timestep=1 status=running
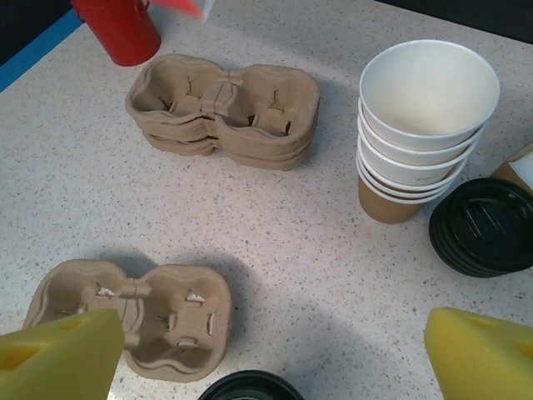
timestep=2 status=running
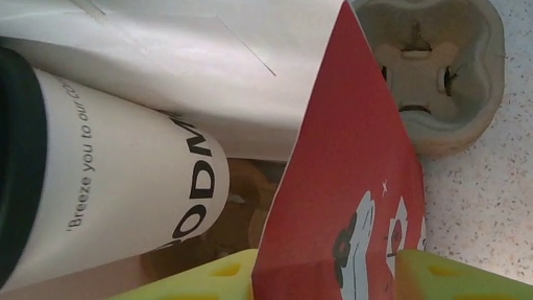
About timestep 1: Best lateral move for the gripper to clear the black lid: left.
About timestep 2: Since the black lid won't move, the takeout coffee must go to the left in the image to meet it.
